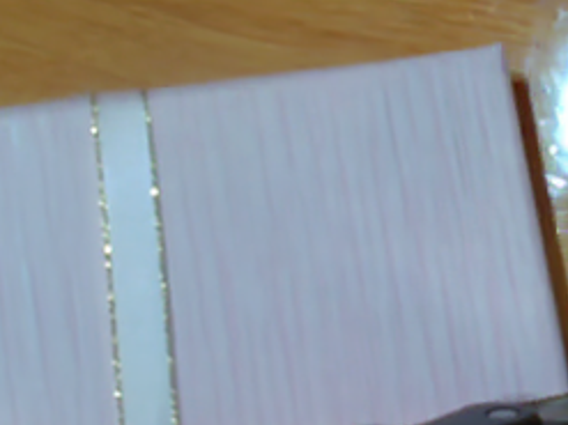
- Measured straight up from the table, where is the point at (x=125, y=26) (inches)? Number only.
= 0.0
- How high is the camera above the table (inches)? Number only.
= 9.3
